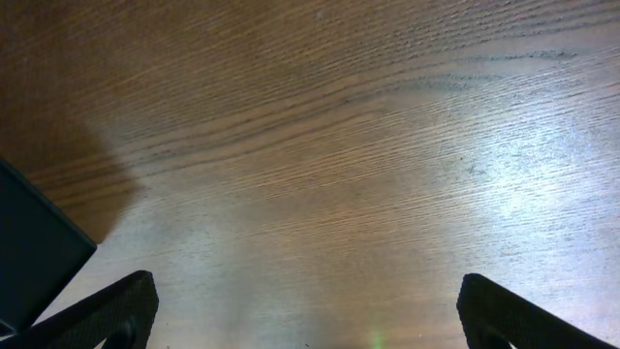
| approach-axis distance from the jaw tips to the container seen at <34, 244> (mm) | 124 |
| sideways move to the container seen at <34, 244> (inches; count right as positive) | -8.4 |
